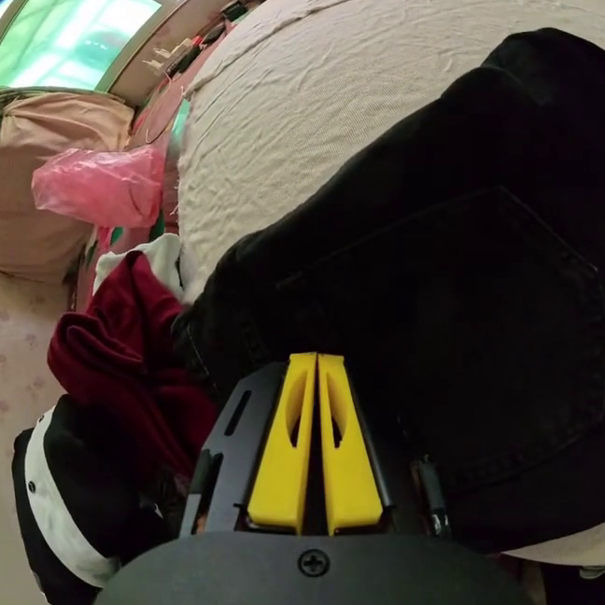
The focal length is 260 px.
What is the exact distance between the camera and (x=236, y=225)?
1.061 feet

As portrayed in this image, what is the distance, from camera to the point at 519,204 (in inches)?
5.20

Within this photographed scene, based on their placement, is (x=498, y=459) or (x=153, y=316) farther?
(x=153, y=316)

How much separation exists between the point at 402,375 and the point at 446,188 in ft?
0.409

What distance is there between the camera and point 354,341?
176mm

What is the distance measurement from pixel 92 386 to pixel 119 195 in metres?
0.605

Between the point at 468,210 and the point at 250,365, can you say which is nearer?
the point at 468,210

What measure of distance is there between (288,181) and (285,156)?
0.042m

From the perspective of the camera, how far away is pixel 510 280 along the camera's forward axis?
132mm

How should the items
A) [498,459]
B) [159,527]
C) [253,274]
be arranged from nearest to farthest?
[498,459] → [253,274] → [159,527]

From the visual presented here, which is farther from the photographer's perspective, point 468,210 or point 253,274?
point 253,274

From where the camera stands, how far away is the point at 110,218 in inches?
27.24

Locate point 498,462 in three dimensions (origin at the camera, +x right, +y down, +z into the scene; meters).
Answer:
(0.123, 0.093, 0.114)

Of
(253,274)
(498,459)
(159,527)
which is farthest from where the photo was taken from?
(159,527)

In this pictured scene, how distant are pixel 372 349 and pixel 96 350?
0.311 meters

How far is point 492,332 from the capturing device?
13.3 centimetres

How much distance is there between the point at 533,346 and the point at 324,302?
0.139 metres

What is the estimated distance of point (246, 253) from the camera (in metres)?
0.201

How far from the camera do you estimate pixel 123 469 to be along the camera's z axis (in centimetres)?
26.4

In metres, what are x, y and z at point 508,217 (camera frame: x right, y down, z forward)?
(0.128, -0.062, 0.135)

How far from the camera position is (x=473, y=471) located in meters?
0.121

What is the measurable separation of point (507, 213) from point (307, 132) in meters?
0.241

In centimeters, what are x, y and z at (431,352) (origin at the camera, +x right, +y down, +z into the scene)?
(8.1, 2.9, 15.1)
